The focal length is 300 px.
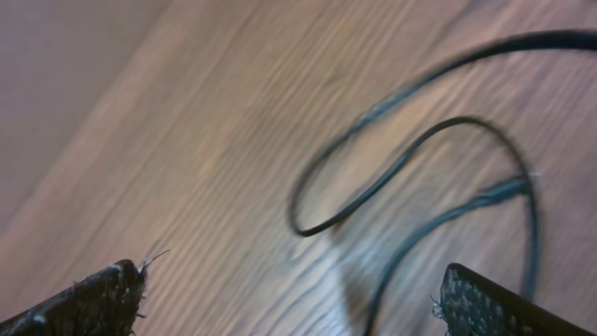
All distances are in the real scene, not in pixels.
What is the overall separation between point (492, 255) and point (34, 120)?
0.505m

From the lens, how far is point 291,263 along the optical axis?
220 millimetres

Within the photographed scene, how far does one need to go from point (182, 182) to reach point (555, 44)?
31.1 centimetres

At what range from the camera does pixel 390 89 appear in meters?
0.233

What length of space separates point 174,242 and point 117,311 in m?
0.204

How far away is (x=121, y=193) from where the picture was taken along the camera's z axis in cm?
33.3

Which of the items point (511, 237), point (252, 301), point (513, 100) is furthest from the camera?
point (252, 301)

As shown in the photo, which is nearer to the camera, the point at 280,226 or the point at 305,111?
the point at 280,226

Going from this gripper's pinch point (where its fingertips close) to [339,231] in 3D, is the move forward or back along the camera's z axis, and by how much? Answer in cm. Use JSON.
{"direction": "forward", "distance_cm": 11.8}

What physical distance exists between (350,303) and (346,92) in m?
0.158

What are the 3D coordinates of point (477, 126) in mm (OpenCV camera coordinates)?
(118, -26, 196)

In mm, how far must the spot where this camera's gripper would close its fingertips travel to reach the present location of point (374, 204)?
126

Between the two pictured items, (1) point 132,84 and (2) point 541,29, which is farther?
(1) point 132,84

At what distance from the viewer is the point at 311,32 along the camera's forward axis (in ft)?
0.949

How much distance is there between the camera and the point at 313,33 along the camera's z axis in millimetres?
287

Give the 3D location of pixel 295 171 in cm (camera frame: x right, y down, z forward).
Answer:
(0.0, 0.4, 24.5)

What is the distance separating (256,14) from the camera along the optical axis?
1.098ft

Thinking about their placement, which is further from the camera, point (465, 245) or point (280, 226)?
point (280, 226)

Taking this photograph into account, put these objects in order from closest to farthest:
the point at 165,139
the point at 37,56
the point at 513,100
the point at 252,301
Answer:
the point at 513,100
the point at 252,301
the point at 165,139
the point at 37,56

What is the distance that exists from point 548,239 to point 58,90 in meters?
0.513

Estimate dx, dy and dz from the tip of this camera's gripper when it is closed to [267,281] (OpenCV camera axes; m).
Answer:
(-0.021, 0.050, 0.129)

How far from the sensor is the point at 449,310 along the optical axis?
90 millimetres

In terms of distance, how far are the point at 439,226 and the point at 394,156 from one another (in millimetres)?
56

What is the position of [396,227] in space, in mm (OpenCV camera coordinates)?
(66, 39, 197)

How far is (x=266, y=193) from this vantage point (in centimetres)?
25.0

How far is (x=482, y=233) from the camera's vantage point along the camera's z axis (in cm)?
17.5

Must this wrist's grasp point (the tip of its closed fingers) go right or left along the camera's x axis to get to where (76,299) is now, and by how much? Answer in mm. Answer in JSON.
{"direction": "left", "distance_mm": 50}
